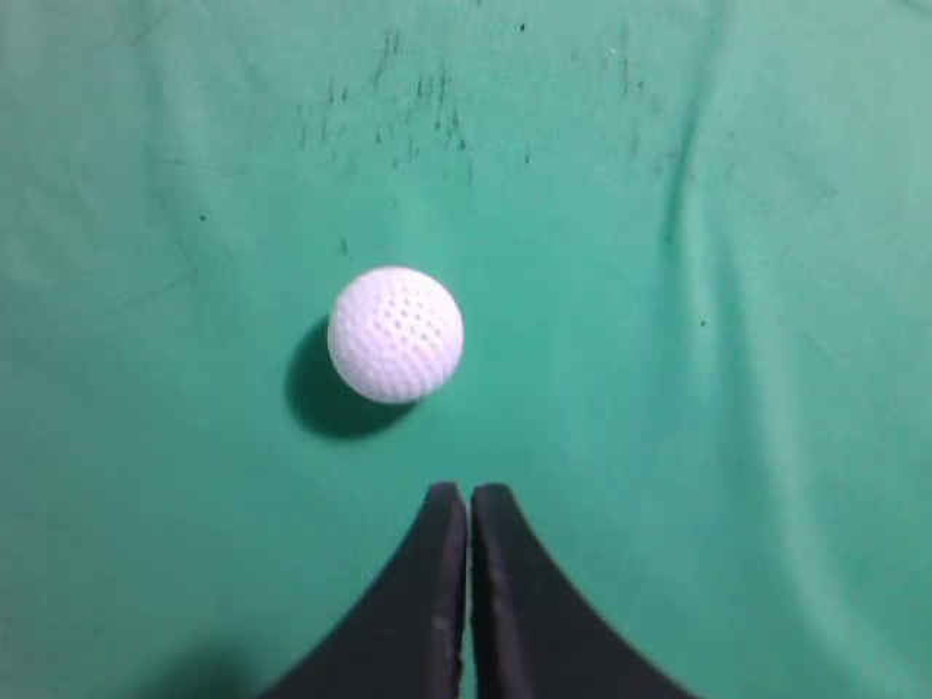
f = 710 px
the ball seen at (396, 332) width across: 4 cm
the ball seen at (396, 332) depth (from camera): 20 cm
